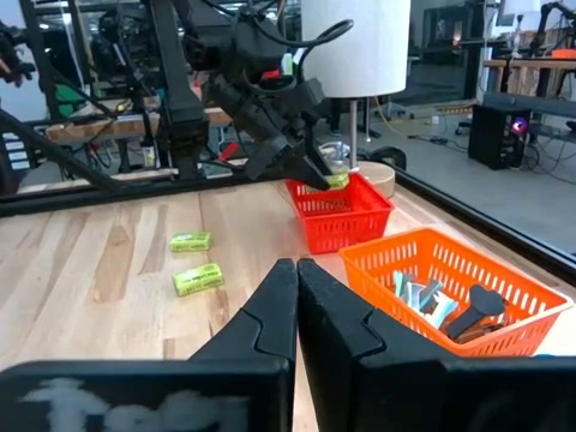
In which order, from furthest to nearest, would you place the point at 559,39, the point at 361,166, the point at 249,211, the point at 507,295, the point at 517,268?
the point at 559,39, the point at 361,166, the point at 249,211, the point at 517,268, the point at 507,295

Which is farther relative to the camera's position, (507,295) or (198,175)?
(198,175)

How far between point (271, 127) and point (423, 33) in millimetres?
4770

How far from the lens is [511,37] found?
359.3cm

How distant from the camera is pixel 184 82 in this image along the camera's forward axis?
0.657m

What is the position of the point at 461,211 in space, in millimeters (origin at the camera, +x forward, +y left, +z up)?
(567, -247, 6)

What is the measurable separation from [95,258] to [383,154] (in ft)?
1.882

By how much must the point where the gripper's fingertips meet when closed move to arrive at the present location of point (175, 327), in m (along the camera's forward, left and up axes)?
(0.264, 0.114, -0.090)

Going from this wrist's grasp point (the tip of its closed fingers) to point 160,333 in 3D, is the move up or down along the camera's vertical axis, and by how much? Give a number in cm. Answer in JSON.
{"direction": "down", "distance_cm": 9.3}

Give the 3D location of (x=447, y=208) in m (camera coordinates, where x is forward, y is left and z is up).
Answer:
(0.599, -0.239, 0.012)

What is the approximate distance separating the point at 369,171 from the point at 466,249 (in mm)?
326

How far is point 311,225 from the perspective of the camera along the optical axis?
0.470 m

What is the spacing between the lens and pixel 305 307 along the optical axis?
0.090 meters

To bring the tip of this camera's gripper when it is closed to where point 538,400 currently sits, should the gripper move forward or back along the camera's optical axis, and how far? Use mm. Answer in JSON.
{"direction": "back", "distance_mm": 73}

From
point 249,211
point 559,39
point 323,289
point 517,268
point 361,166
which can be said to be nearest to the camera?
point 323,289

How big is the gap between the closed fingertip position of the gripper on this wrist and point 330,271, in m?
0.350

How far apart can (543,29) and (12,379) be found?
4.111 m

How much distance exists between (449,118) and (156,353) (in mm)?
5090

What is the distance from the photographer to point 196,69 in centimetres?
52.1

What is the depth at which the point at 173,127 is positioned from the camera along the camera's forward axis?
2.166 ft

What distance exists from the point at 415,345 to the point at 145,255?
1.633 feet

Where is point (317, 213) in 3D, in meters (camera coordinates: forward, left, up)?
(0.607, -0.045, 0.005)

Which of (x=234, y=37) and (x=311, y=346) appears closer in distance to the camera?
(x=311, y=346)

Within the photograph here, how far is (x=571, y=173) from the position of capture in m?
3.357

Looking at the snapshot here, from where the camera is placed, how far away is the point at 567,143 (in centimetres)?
394.5

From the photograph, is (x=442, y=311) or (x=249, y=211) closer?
(x=442, y=311)

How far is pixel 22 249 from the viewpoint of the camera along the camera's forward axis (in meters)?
0.543
